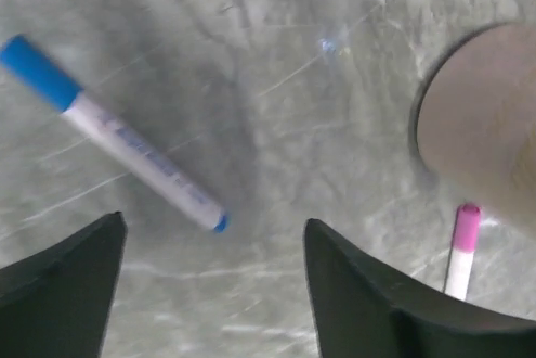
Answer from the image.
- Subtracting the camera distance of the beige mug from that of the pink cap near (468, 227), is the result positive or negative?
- positive
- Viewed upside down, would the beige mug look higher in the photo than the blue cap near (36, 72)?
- yes
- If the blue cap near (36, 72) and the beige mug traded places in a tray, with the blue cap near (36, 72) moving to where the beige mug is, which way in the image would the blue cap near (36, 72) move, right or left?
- right
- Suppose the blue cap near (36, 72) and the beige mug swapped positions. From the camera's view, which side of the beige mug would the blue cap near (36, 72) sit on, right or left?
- right
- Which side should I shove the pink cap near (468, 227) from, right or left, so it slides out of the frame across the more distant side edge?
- right
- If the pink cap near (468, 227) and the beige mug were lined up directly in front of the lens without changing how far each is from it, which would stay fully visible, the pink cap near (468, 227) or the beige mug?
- the beige mug
